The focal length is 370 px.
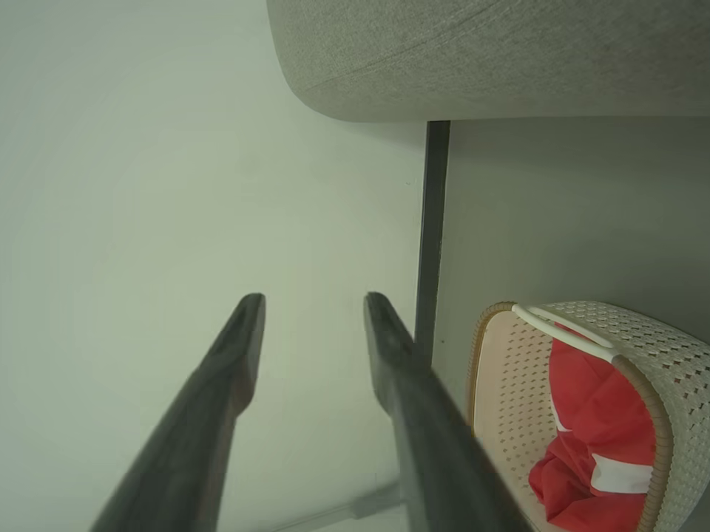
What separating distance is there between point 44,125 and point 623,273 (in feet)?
2.506

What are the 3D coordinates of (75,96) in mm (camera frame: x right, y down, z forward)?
(-375, -229, 472)

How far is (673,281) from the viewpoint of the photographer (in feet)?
1.302

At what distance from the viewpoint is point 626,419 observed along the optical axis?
0.338m

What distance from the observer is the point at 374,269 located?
0.751m

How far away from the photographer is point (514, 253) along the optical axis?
1.962ft

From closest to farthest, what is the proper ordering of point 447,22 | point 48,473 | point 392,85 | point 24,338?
point 447,22 < point 392,85 < point 24,338 < point 48,473

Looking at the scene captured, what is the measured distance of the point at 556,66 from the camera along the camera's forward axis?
16.8cm

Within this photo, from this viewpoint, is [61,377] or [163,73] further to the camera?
[61,377]

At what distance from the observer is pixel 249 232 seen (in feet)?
2.074

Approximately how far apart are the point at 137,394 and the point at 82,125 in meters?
0.472

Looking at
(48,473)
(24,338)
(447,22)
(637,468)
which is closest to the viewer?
(447,22)

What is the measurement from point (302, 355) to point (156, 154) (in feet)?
1.518

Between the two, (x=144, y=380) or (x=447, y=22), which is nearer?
(x=447, y=22)

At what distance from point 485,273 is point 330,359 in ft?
1.205

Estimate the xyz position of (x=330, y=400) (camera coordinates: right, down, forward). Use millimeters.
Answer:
(-56, 316, 834)

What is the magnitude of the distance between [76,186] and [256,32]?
34.2 cm

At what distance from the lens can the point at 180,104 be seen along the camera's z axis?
0.530 m

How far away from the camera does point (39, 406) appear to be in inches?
22.68

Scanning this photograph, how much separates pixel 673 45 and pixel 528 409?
0.513m

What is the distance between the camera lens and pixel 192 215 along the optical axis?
0.588 meters

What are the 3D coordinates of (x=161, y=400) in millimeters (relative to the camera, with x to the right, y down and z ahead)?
(-381, 264, 673)

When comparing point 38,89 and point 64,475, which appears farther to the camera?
point 64,475
